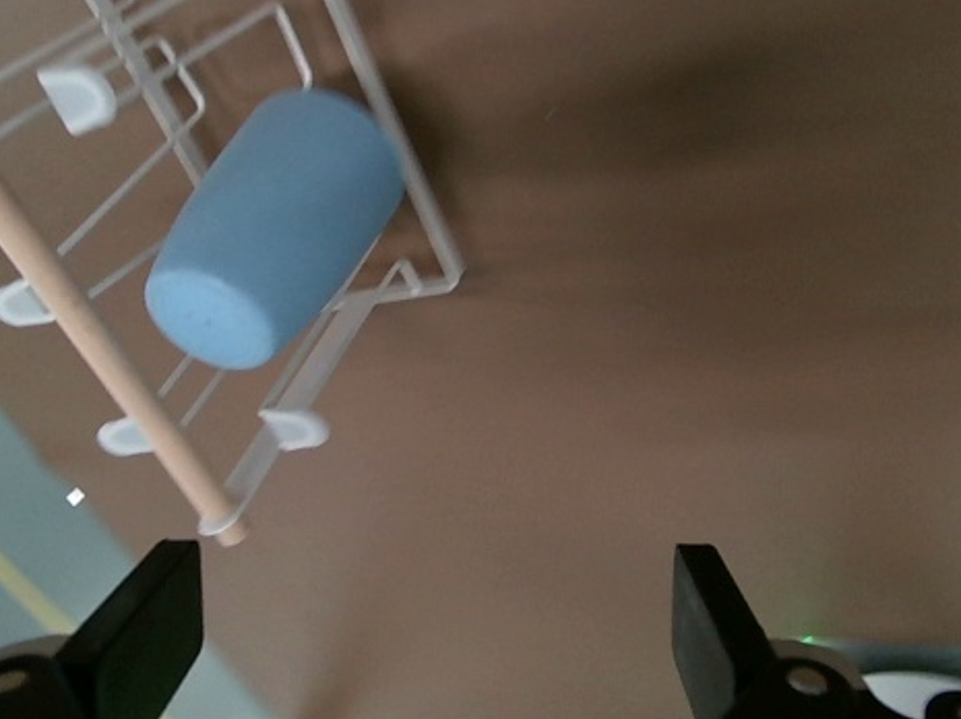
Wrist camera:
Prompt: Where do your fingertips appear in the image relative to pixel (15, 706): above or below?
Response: Above.

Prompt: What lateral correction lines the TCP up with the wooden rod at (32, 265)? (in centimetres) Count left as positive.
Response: 15.3

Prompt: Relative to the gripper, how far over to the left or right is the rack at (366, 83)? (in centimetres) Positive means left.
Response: 5.3

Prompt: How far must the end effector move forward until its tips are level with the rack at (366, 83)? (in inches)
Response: 9.8

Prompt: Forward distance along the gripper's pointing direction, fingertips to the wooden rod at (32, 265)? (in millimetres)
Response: 123

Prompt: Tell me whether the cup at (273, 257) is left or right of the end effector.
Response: left

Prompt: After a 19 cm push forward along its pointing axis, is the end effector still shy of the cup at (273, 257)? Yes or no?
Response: No.

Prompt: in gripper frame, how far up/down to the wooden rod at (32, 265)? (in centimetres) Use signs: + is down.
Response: -4.8

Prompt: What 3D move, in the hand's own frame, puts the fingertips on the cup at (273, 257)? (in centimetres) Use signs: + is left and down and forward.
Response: [7.1, -4.9, 13.8]

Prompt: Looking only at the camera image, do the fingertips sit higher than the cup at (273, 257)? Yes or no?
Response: No.

